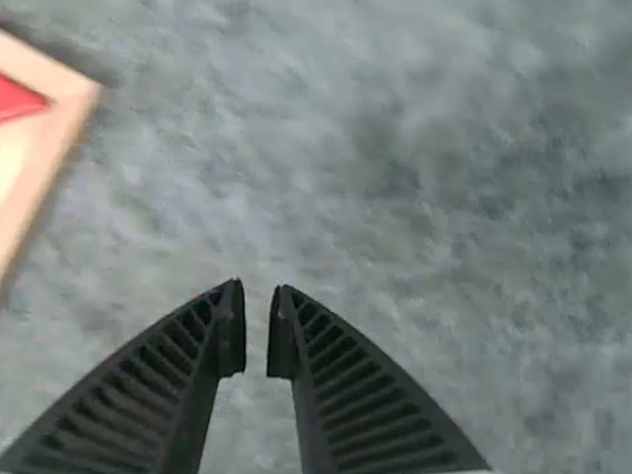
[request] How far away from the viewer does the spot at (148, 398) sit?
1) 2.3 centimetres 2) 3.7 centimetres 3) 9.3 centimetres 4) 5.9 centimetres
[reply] 3)
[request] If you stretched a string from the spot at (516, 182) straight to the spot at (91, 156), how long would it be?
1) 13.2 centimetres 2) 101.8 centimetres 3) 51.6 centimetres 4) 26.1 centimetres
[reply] 1)
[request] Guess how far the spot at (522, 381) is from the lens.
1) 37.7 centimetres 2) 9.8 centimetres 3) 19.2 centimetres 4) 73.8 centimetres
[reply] 3)
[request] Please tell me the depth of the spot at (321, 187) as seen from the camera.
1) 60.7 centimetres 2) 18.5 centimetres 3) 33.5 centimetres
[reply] 2)
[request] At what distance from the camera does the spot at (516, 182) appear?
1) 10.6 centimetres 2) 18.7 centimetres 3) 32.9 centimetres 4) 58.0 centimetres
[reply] 2)
